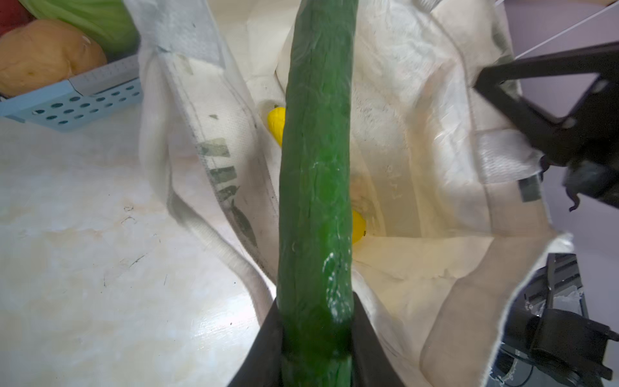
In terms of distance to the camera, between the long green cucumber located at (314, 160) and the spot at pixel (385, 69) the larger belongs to the spot at pixel (385, 69).
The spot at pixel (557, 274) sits 50.0 centimetres from the camera.
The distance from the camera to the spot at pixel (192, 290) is 27.2 centimetres.
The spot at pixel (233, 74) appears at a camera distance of 11.0 centimetres.
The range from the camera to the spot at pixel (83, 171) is 25.0 centimetres.
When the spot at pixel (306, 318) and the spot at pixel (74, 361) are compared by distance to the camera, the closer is the spot at pixel (306, 318).
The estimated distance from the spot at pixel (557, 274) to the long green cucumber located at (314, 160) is 73.7 centimetres.
